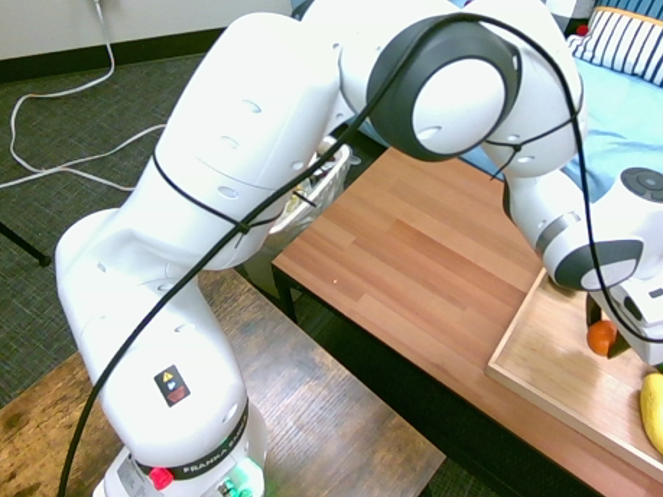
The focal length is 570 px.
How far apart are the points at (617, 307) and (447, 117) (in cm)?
57.1
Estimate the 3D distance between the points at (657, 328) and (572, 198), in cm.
19.9
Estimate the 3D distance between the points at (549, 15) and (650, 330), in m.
0.47
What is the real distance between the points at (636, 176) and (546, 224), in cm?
11.7
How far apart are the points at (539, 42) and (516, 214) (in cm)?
34.4
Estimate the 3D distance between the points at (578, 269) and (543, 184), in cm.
12.2
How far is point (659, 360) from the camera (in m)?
0.74
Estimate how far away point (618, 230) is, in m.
0.66
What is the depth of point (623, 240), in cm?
66.2
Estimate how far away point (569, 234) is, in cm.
67.5
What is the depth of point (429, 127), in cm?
38.0
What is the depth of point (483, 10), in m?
0.47
